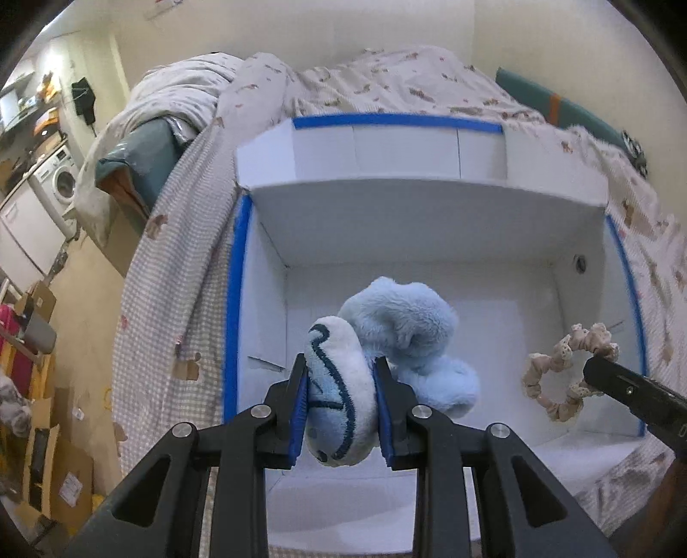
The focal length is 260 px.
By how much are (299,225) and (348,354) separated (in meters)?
0.137

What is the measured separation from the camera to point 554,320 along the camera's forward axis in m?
0.237

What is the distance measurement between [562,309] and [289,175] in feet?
1.285

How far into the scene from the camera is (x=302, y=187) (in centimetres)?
16.8

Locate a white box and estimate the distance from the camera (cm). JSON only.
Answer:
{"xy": [430, 223], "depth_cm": 20.7}

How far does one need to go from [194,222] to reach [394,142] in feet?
1.042

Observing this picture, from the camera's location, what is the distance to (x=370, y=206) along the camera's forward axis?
0.187 meters

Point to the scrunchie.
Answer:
(563, 374)

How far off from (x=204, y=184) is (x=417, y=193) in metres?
0.349

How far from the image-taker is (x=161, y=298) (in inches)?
11.18

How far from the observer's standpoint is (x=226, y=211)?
1.214 feet

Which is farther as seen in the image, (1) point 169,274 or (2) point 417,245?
(1) point 169,274

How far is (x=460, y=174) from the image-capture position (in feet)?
1.153

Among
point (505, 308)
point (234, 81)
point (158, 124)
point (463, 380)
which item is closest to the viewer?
point (463, 380)

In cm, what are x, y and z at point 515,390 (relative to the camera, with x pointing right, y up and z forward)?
(18.1, -10.2, 21.7)

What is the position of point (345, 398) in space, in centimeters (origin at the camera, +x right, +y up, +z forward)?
(0.2, -3.8, 9.0)

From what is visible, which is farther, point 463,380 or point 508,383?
point 508,383

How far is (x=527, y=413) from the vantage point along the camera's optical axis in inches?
8.11

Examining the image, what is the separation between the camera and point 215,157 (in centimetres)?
39.3
